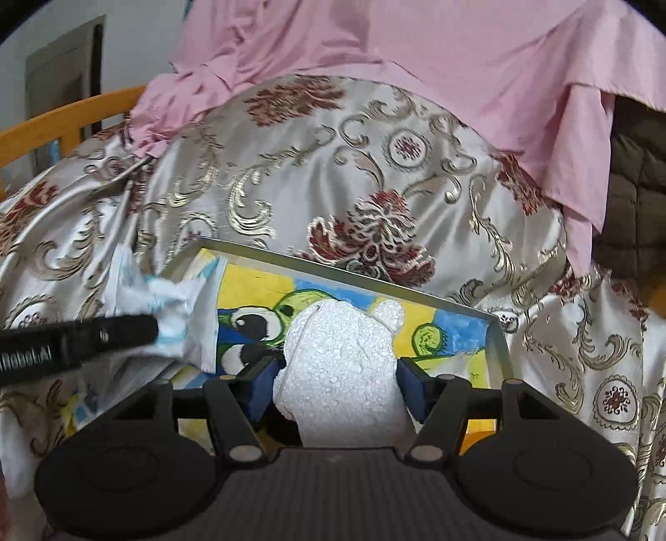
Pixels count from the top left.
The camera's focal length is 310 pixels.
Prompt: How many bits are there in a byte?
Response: Eight bits

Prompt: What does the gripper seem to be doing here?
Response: It seems to be picking up or placing a white, bumpy-looking object at a shallow box or tray with a colourful cartoon picture.

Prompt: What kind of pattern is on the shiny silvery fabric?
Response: It has dark red flowers and curling gold scrollwork.

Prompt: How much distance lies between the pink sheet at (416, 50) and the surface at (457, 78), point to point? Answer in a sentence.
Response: The estimated distance from the surface at (457, 78) to the pink sheet at (416, 50) is 11.7 cm.

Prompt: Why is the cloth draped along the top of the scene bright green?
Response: It isn't green; the cloth draped along the top is pink.

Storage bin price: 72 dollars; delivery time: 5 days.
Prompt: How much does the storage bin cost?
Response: 72 dollars

